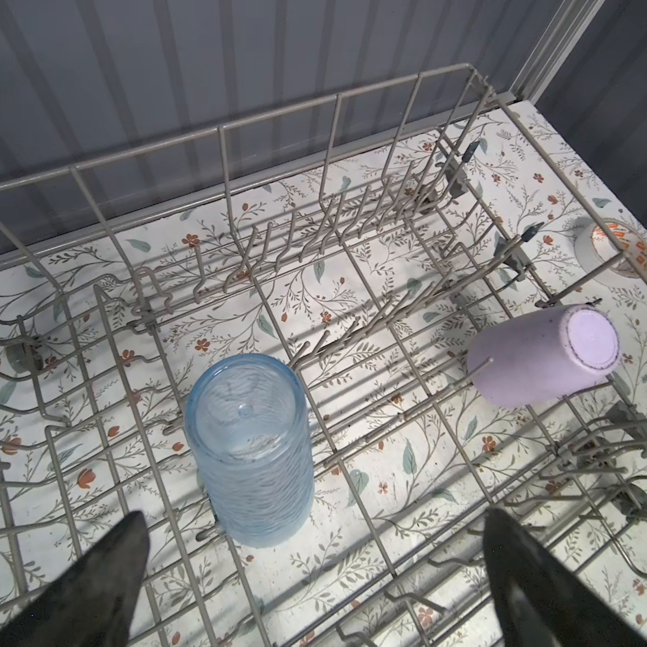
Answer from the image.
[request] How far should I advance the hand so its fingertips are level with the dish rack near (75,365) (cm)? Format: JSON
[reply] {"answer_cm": 24.9}
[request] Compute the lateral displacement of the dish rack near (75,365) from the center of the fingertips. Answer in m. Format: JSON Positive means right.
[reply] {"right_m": -0.237}
